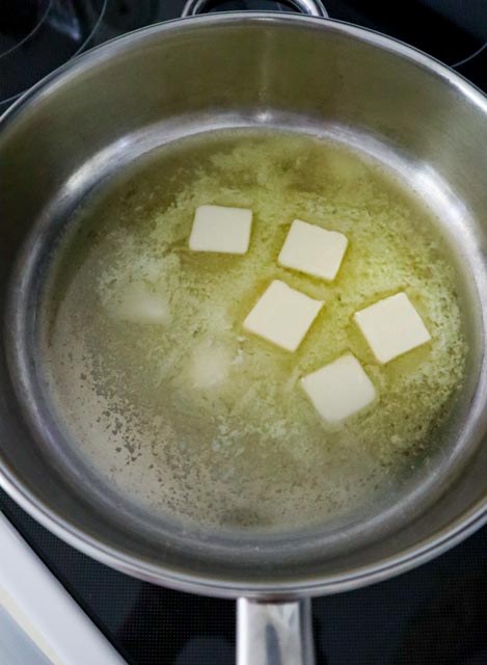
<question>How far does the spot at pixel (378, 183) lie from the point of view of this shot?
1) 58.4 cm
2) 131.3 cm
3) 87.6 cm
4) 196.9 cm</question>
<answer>1</answer>
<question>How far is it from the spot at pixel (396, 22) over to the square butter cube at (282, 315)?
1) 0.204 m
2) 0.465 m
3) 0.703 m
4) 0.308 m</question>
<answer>1</answer>
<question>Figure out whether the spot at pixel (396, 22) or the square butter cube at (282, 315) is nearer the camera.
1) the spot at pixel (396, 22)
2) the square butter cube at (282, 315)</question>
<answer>2</answer>
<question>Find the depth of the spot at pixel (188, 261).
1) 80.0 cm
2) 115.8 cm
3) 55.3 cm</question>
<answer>3</answer>
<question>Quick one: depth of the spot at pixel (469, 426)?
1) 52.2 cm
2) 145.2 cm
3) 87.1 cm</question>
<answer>1</answer>
